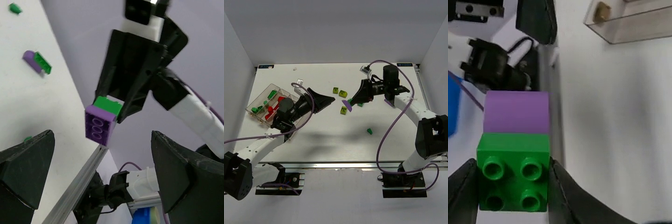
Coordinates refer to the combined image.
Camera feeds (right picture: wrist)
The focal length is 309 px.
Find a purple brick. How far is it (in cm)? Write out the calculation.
Pixel: (516, 112)
Endpoints: (484, 112), (548, 112)
Apparent size = 548 - 484 = 64 px
Actual size ≈ 3.2 cm
Depth = focal length · actual size / apparent size = 309 · 3.2 / 64 = 15.5 cm
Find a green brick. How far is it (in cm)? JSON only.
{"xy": [512, 184], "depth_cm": 13.5}
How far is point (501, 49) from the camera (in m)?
0.571
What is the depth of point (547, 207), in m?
0.140
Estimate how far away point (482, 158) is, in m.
0.133
